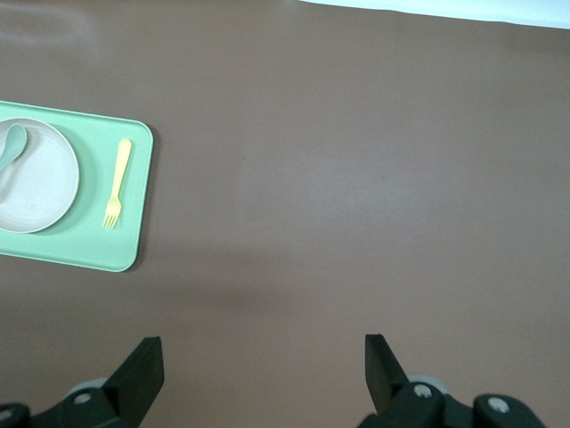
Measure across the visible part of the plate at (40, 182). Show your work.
Physical size ≈ 18.8 cm
Opposite edges: (39, 121), (39, 229)
Size in the image = 229 - 121 = 108 px
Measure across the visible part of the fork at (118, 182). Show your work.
Physical size ≈ 16.0 cm
Opposite edges: (109, 228), (127, 139)
Size in the image = sqrt((127 - 109)^2 + (228 - 139)^2) = 91 px
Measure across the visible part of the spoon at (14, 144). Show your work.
Physical size ≈ 6.8 cm
Opposite edges: (9, 164), (20, 126)
Size in the image = sqrt((20 - 9)^2 + (164 - 126)^2) = 40 px
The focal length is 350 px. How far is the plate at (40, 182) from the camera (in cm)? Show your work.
Depth = focal length * physical size / size in the image = 350 * 18.8 / 108 = 60.9 cm
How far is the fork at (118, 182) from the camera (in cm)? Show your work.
Depth = focal length * physical size / size in the image = 350 * 16.0 / 91 = 61.5 cm
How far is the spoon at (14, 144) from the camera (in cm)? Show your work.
Depth = focal length * physical size / size in the image = 350 * 6.8 / 40 = 59.5 cm
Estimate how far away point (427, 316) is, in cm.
59.5
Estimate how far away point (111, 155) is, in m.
0.60
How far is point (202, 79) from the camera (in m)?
0.60
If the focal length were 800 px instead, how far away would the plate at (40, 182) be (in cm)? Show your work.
Depth = focal length * physical size / size in the image = 800 * 18.8 / 108 = 139.3 cm
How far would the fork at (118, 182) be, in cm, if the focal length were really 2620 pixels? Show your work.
Depth = focal length * physical size / size in the image = 2620 * 16.0 / 91 = 460.7 cm
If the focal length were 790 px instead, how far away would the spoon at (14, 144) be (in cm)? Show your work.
Depth = focal length * physical size / size in the image = 790 * 6.8 / 40 = 134.3 cm
